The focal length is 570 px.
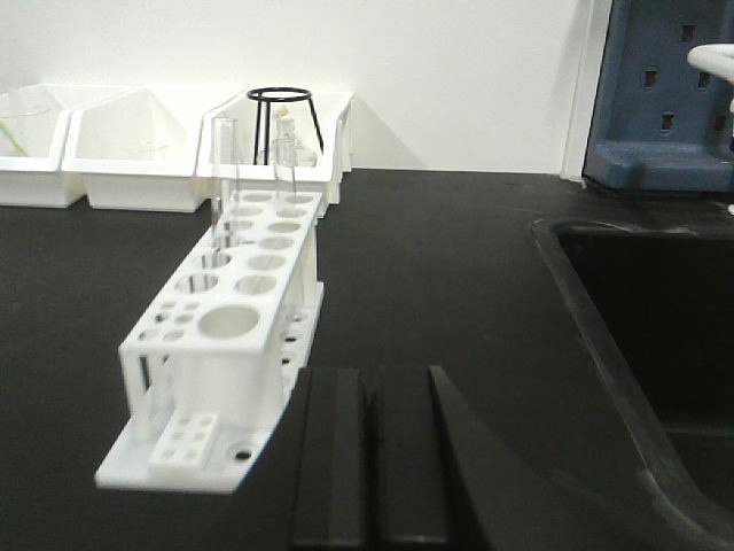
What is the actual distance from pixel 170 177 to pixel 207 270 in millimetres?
353

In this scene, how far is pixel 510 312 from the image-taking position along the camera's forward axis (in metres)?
0.491

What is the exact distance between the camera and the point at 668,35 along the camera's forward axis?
735 mm

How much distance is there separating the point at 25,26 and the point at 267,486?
3.120 ft

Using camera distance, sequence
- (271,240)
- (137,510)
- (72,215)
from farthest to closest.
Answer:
1. (72,215)
2. (271,240)
3. (137,510)

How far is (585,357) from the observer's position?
1.415 ft

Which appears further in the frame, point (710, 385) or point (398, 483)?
point (710, 385)

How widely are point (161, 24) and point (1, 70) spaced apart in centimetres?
26.3

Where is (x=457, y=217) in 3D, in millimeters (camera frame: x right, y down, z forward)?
(109, -50, 687)

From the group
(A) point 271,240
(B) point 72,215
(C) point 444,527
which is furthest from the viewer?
(B) point 72,215

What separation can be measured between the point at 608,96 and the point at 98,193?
0.669m

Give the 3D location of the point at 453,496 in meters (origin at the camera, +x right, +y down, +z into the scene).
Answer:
(0.012, 0.034, 0.081)

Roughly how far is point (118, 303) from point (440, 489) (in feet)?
1.544

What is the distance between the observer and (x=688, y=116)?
77.6 centimetres

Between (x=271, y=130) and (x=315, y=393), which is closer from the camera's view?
(x=315, y=393)

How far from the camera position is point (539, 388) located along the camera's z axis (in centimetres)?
39.8

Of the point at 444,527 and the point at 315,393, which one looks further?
the point at 315,393

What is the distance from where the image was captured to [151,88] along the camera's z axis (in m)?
0.833

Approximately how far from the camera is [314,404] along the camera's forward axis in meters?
0.100

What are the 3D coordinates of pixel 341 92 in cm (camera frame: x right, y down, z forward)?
(-3.8, -24.1, 82.3)

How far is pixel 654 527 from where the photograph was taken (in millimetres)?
297

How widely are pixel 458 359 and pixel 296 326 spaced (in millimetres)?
129

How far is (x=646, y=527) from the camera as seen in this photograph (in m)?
0.297
